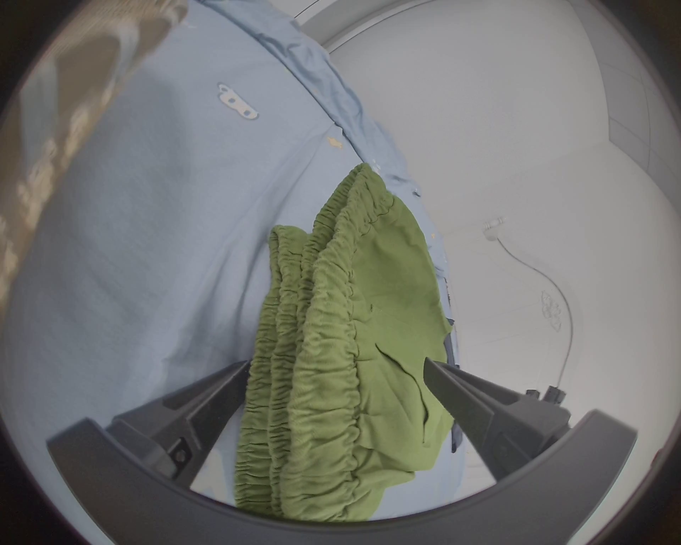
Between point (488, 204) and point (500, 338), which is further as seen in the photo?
point (488, 204)

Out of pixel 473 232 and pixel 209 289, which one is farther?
pixel 473 232

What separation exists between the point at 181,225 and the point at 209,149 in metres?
0.06

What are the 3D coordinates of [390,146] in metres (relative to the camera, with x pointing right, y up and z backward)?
(0.170, 0.427, -0.536)

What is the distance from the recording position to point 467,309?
91.5cm

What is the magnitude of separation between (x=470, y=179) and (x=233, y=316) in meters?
1.82

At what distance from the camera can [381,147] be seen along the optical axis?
416 millimetres

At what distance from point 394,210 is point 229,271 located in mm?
104

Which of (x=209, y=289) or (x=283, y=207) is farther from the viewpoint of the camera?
(x=283, y=207)

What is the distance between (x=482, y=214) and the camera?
116.3 cm

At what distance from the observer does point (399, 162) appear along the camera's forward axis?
1.805 ft

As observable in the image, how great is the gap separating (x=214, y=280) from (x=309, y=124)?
10.34 inches

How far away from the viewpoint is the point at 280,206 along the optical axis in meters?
0.12

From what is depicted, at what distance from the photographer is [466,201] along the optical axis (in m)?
1.35

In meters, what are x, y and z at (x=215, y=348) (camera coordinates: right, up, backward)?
(-0.052, -0.031, -0.064)

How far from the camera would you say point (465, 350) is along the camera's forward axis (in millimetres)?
815

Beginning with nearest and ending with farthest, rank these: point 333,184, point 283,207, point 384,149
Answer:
point 283,207 → point 333,184 → point 384,149

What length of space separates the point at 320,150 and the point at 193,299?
0.23m

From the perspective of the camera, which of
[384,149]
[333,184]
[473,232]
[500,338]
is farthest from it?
[473,232]

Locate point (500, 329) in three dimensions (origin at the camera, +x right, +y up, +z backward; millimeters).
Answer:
(824, -293, -739)

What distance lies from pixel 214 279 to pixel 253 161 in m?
0.09

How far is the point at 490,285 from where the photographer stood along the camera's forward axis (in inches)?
34.84

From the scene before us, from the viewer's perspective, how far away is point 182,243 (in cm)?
6.4
